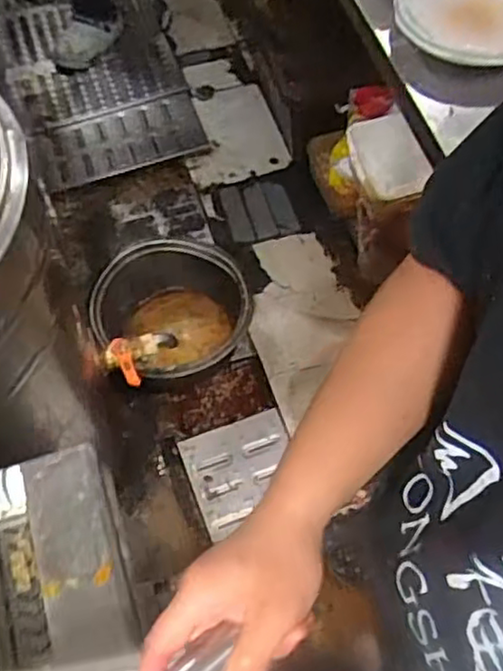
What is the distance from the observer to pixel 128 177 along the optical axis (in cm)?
212.6

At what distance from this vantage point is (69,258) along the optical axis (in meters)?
2.024

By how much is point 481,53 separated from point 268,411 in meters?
0.904

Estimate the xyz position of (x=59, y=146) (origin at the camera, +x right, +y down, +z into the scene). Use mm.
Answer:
(-598, -586, 2161)

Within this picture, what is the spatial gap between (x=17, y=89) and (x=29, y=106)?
8.7 centimetres

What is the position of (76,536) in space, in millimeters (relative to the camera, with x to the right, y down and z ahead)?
(-180, 207, 698)

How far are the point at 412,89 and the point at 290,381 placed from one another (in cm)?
79.8

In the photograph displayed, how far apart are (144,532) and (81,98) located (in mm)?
1465

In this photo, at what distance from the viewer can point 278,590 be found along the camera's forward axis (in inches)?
15.62

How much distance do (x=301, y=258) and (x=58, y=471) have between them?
1268mm

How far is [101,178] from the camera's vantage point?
210.8 cm

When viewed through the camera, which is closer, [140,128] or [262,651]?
[262,651]

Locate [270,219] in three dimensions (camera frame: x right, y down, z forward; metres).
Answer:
(0.057, -0.336, 1.989)

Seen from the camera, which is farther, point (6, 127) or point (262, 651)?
point (6, 127)

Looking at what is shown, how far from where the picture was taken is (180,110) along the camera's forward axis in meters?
2.210

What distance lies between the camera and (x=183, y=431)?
5.482 ft

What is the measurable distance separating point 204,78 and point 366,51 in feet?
2.598

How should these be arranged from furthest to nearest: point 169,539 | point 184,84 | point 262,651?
point 184,84 → point 169,539 → point 262,651

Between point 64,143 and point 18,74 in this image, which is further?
point 18,74

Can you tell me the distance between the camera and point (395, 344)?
0.451m

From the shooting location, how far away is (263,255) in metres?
1.905

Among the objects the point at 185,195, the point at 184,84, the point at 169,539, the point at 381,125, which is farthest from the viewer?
the point at 184,84

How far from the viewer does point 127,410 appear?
1.676m
